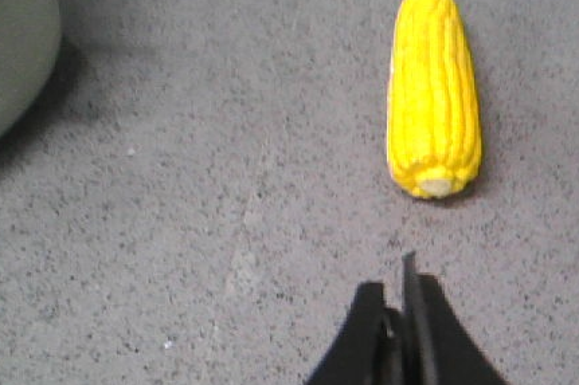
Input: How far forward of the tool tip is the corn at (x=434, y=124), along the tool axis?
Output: 22.9 centimetres
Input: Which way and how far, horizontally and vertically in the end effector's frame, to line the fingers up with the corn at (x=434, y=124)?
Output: right 2.0 centimetres / down 3.7 centimetres
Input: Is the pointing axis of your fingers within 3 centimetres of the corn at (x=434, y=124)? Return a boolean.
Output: false
